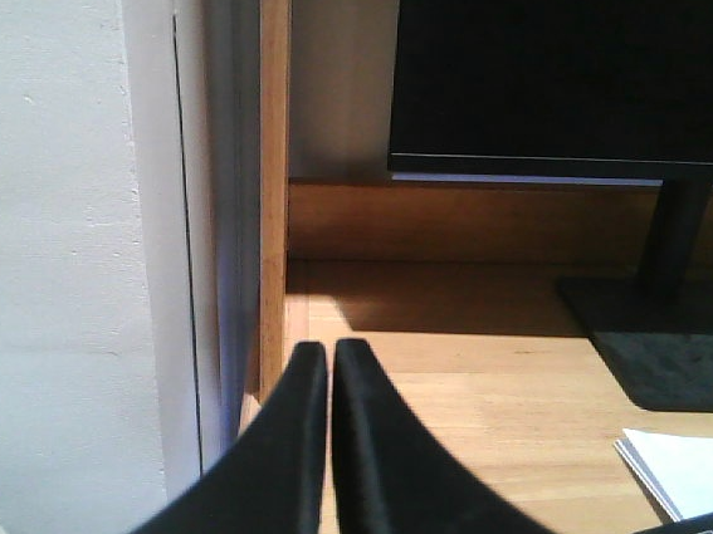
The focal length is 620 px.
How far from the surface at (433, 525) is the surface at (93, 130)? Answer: 0.292 m
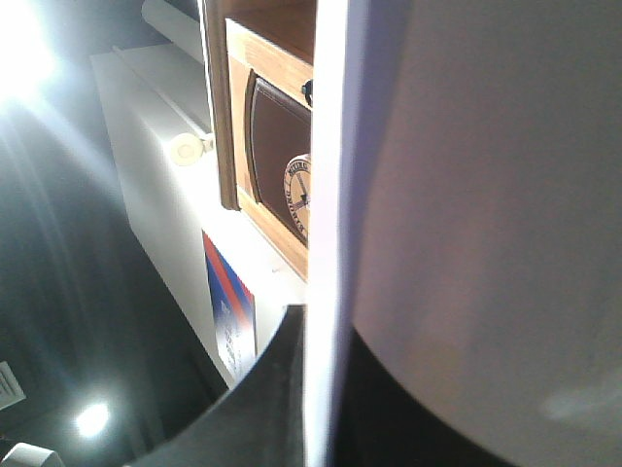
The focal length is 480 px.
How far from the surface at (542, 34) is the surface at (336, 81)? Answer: 0.286 m
